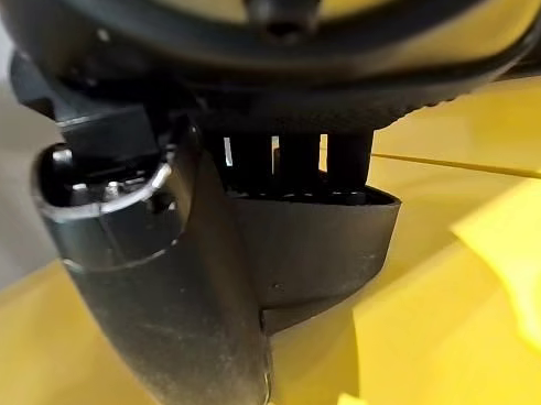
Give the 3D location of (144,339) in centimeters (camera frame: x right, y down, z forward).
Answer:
(-2.4, 2.6, 6.2)

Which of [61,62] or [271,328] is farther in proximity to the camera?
[271,328]

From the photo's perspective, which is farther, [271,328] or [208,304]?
[271,328]

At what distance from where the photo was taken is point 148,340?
62 millimetres

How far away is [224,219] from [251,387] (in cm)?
4.3

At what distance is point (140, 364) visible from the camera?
66mm

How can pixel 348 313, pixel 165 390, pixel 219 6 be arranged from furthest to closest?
1. pixel 348 313
2. pixel 165 390
3. pixel 219 6

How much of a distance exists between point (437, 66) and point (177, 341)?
6.6 centimetres

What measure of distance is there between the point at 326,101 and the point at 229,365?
58 mm

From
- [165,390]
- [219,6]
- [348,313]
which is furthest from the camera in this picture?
[348,313]

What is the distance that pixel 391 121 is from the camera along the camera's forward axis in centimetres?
7.1

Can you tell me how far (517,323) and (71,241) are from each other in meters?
0.123

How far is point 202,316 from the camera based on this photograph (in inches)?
2.46

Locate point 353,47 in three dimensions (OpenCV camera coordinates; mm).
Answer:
(12, -22, 50)

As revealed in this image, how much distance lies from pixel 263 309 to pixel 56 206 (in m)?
0.055

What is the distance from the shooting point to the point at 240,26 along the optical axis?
0.047 m

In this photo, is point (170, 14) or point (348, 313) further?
point (348, 313)

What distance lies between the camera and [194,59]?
5.0cm

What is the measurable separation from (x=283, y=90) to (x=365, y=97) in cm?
1.4

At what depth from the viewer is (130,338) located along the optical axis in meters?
0.062

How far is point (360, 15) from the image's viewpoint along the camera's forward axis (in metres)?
0.048

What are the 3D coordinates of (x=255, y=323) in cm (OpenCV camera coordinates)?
(-0.4, 2.9, 7.7)

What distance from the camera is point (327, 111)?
6.2cm
